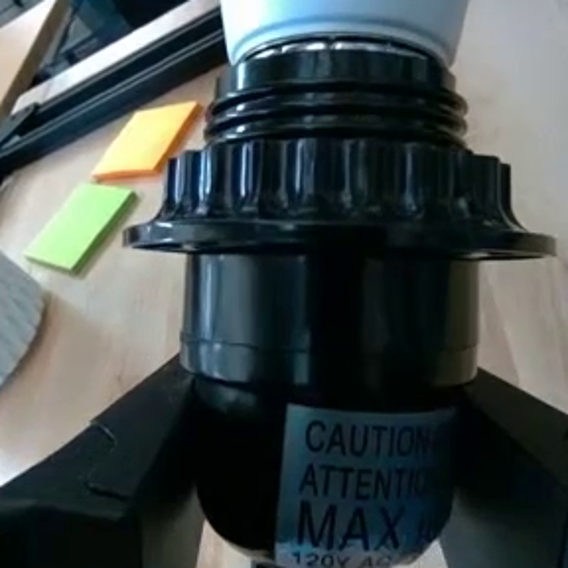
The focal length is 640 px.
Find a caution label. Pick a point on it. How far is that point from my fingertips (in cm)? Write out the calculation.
Where the fingertips would meet: at (321, 372), depth ≈ 11.0 cm
Caution label: at (365, 464), depth ≈ 7.5 cm
Ahead = object depth − fingertip depth = 7.5 − 11.0 = -3.5 cm
Right of the fingertips ≈ 0.2 cm
Down from the fingertips ≈ 0.5 cm
Distance = √(ahead² + right² + down²) = √((-3.5)² + 0.2² + 0.5²) = 3.5 cm
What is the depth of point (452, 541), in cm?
8.8
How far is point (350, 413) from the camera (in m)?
0.074
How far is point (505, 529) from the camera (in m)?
0.071
